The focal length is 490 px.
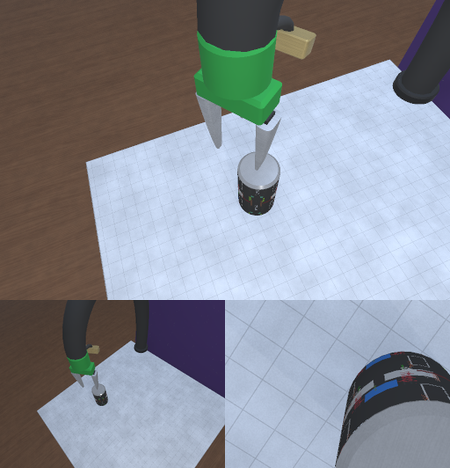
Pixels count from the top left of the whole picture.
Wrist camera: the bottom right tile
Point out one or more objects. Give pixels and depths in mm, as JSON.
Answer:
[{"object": "can", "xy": [418, 464], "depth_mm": 170}]

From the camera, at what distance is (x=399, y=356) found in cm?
26.5

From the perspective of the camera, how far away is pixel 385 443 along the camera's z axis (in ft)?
0.553

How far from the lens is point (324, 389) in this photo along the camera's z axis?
0.292 meters

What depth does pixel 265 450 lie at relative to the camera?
0.302 m

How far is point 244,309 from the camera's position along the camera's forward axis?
0.284m
